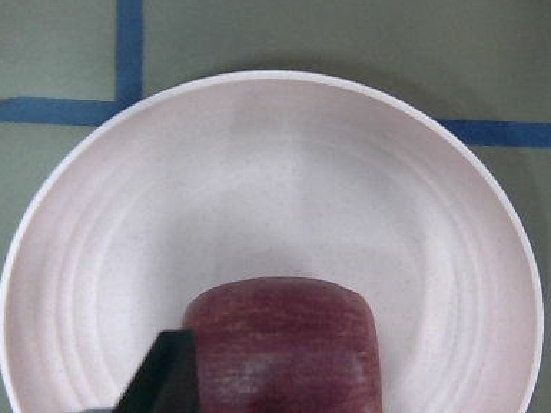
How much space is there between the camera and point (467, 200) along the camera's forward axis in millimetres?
239

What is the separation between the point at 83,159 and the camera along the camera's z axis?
23.6 cm

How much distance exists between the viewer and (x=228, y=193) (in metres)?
0.26

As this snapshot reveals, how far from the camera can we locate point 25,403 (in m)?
0.26

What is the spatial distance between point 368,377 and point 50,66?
161 mm

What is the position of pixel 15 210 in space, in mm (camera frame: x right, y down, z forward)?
(-100, 1, 271)

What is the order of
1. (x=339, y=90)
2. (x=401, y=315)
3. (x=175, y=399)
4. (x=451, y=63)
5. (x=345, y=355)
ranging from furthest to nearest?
(x=401, y=315), (x=451, y=63), (x=339, y=90), (x=345, y=355), (x=175, y=399)

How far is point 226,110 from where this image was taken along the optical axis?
0.786ft

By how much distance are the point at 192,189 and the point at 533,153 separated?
0.433 ft

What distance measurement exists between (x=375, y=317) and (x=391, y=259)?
25mm

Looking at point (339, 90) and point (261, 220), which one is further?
point (261, 220)

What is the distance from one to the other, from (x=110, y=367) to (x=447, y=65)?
17.7 cm

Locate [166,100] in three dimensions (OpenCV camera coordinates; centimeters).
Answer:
(-3.6, -3.5, 22.7)

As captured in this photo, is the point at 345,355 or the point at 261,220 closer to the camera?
the point at 345,355

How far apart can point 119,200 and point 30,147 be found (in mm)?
41

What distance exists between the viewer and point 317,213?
10.16 inches

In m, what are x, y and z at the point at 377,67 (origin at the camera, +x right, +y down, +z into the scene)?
(0.038, -0.052, 0.248)

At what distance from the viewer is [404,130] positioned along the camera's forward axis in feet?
0.76

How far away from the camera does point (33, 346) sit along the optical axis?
262 millimetres

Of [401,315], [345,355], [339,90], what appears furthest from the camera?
[401,315]

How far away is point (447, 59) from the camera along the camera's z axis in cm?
24.5

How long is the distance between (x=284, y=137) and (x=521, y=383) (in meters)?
0.13

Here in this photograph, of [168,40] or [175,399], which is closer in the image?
[175,399]
